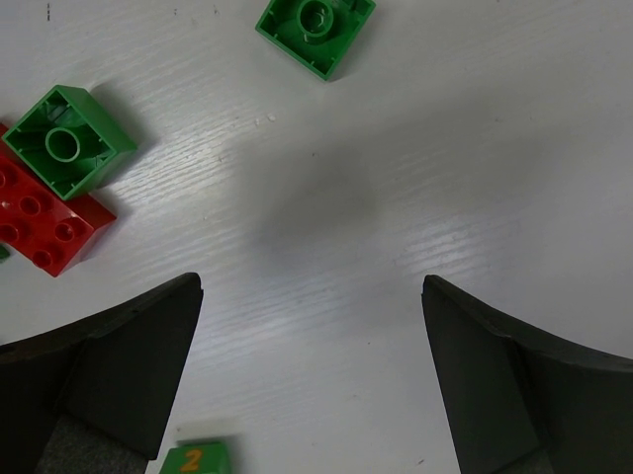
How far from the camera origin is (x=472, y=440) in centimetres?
10.0

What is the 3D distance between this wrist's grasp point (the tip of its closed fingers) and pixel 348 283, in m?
0.05

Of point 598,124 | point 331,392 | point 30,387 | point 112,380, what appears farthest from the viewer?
point 331,392

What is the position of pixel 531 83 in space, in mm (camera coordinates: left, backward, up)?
(-90, -168, 66)

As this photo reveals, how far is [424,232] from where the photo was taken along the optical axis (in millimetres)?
186

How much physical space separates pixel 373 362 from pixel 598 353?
0.14 meters

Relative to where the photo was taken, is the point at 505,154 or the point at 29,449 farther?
the point at 505,154

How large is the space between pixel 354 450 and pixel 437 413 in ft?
0.17

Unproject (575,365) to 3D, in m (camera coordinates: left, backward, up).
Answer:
(-0.041, -0.063, -0.022)

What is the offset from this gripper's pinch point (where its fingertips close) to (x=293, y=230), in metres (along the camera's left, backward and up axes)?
(0.009, -0.035, 0.021)

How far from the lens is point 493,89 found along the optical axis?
0.551 feet

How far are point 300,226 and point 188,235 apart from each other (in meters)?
0.05

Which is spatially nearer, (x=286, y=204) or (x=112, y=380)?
(x=112, y=380)

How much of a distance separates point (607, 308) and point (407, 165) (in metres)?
0.13

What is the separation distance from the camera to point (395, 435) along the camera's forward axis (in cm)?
22.2

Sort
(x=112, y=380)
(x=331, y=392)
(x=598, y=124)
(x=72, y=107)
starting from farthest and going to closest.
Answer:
(x=331, y=392) → (x=598, y=124) → (x=72, y=107) → (x=112, y=380)

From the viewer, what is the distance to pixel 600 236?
189 millimetres

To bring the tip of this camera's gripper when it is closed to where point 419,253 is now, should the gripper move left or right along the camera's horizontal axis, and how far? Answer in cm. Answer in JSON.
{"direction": "right", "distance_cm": 5.2}

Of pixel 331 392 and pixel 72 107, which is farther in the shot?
pixel 331 392

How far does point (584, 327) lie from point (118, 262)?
9.48 inches

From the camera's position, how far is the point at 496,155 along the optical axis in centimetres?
17.6

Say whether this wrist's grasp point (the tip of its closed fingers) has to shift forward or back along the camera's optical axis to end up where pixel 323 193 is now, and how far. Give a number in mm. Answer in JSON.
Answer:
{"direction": "forward", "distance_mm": 30}

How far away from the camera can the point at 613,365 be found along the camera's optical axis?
0.06m

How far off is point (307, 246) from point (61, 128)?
110mm

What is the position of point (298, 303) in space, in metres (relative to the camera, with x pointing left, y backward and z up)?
(0.014, -0.195, -0.035)

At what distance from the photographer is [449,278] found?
19.3 centimetres

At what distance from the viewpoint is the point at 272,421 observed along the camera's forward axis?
0.709 ft
